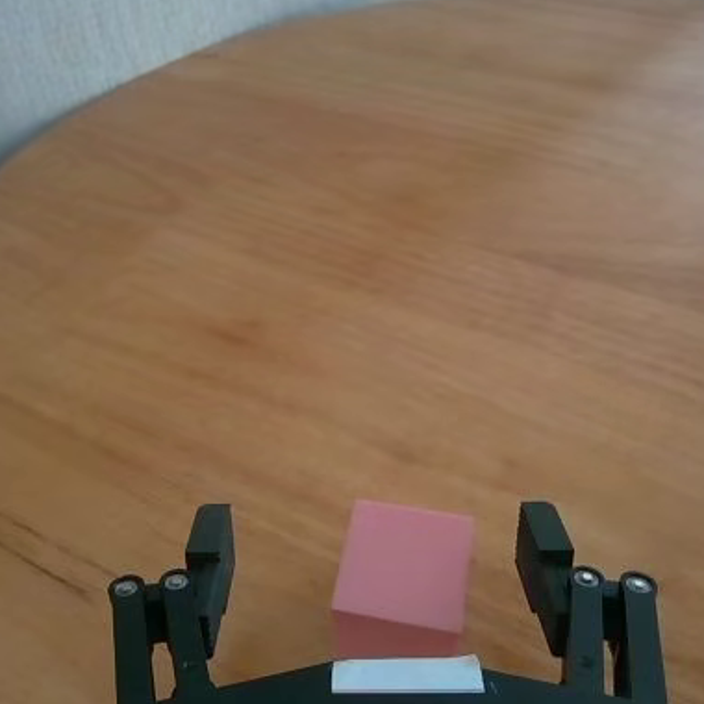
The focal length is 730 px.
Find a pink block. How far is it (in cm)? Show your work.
Position in the image: (399, 604)
Edges: (338, 577), (465, 590)
Span in pixels = √((465 - 338)² + (590 - 577)²) = 128 px
True span ≈ 2.9 cm
Distance from the camera = focal length × true span / span in pixels = 730 × 2.9 / 128 = 16.5 cm
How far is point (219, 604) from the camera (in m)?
0.147
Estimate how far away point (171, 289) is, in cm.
29.2
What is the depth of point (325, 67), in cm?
42.9
